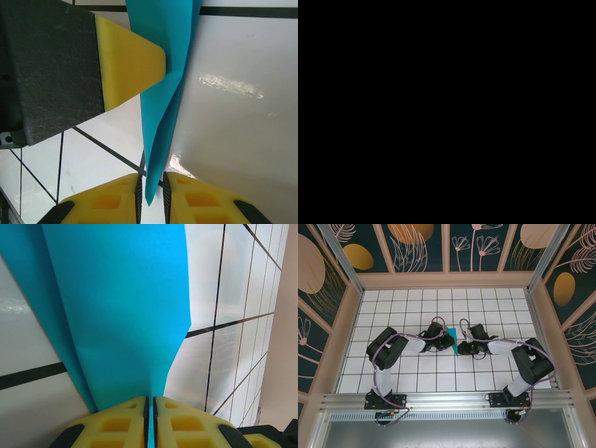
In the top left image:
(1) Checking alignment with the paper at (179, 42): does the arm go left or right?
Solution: With the gripper as reference, the paper at (179, 42) sits to the right.
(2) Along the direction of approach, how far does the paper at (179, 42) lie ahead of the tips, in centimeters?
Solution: The approach depth from the fingertips to the paper at (179, 42) is about 3.4cm.
